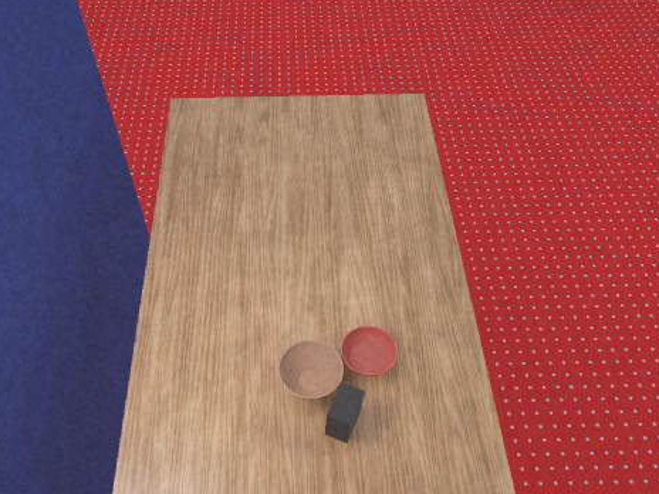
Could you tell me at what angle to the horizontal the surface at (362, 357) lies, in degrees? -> ~0°
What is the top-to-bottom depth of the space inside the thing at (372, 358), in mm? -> ~30 millimeters
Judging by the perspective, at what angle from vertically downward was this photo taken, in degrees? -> ~40°
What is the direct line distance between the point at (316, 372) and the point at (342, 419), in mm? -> ~156 millimeters
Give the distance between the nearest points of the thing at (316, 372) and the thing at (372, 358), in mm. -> ~10 millimeters
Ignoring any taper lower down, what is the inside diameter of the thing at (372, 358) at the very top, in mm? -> ~100 millimeters
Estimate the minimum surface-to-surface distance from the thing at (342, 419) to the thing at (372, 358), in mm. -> ~52 millimeters
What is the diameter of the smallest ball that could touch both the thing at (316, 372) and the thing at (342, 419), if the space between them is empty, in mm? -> ~9 millimeters
